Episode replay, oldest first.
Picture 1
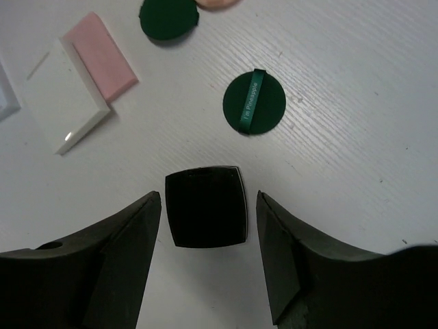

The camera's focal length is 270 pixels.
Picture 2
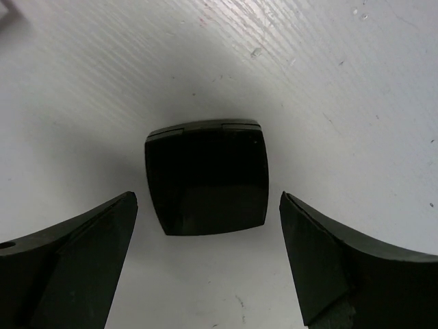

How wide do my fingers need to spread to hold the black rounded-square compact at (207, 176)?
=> around 0.067 meters
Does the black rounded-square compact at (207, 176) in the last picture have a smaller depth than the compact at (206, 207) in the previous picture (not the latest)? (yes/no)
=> yes
